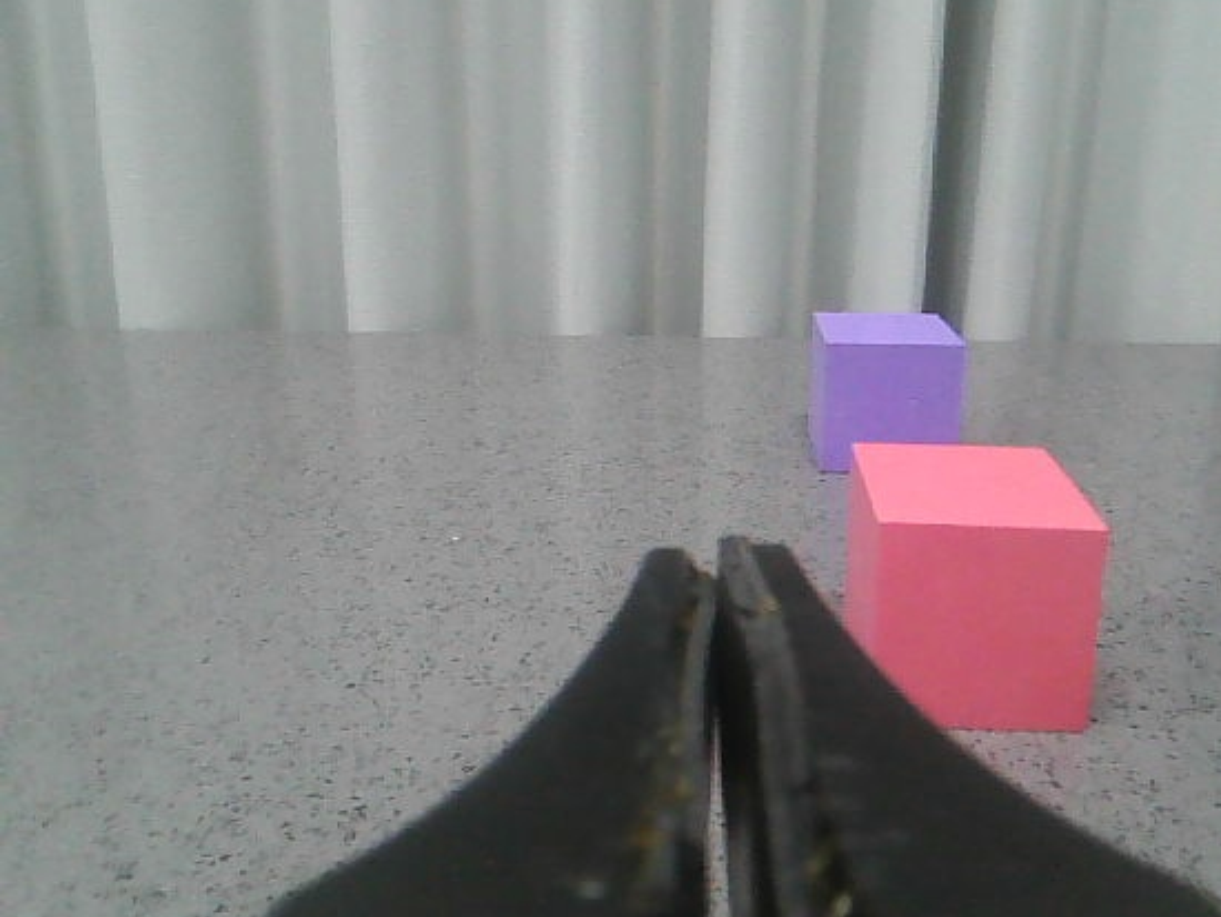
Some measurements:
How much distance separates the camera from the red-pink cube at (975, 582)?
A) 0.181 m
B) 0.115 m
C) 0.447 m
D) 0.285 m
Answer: D
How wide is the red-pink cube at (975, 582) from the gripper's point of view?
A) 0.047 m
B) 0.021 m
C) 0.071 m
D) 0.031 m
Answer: C
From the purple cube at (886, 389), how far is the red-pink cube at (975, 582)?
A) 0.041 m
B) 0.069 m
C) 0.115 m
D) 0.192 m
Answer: D
